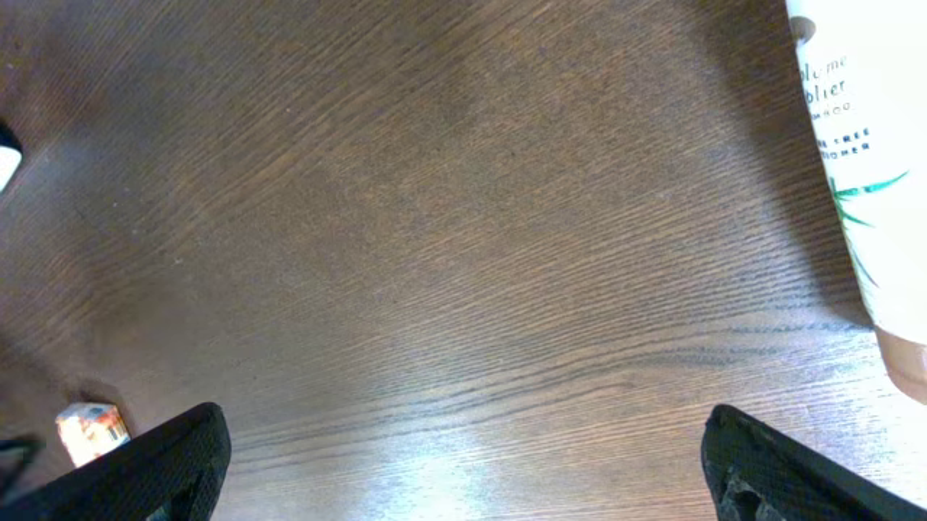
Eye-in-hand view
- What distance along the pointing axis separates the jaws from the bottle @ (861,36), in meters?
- 0.060 meters or so.
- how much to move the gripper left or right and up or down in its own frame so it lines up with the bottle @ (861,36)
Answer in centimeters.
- You'd move 10.1 centimeters right and 7.3 centimeters up.
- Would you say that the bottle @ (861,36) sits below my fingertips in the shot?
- No.
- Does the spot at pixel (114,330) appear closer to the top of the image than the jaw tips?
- Yes.
